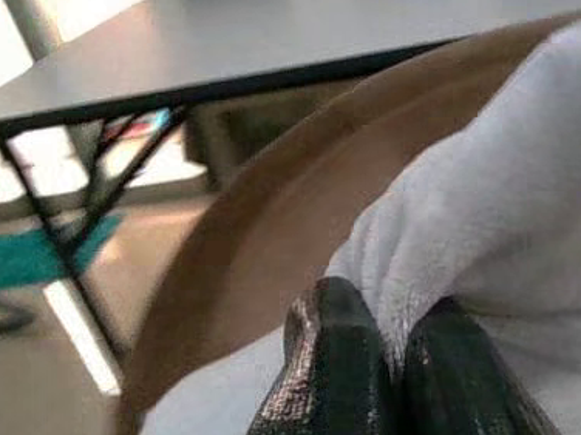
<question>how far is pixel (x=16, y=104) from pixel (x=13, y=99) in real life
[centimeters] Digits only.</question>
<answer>3.3</answer>
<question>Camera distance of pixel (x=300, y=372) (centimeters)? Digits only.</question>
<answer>6.9</answer>
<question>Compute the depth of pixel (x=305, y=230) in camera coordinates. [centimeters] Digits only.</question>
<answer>48.8</answer>
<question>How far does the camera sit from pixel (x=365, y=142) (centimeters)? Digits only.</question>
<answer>52.3</answer>
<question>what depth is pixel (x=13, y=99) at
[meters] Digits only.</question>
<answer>0.849</answer>
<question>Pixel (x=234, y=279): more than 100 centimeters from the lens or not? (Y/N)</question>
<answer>N</answer>
